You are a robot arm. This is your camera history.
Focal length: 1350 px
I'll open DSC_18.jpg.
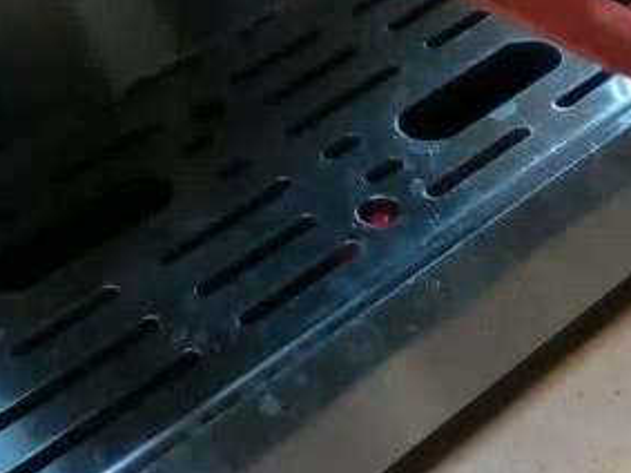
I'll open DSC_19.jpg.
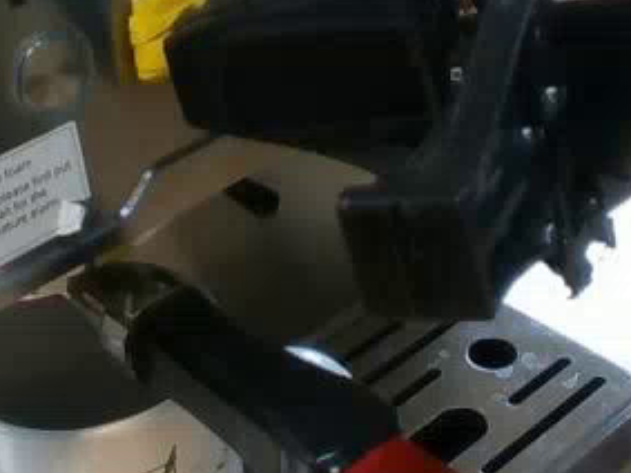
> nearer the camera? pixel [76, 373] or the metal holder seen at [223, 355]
the metal holder seen at [223, 355]
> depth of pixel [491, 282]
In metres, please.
0.217 m
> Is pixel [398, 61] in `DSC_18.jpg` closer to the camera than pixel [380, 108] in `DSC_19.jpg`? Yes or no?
no
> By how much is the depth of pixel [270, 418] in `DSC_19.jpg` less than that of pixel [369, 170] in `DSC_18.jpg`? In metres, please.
0.051 m
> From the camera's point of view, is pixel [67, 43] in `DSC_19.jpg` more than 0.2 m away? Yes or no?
yes
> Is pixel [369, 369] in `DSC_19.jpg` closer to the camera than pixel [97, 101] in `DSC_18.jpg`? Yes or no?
no
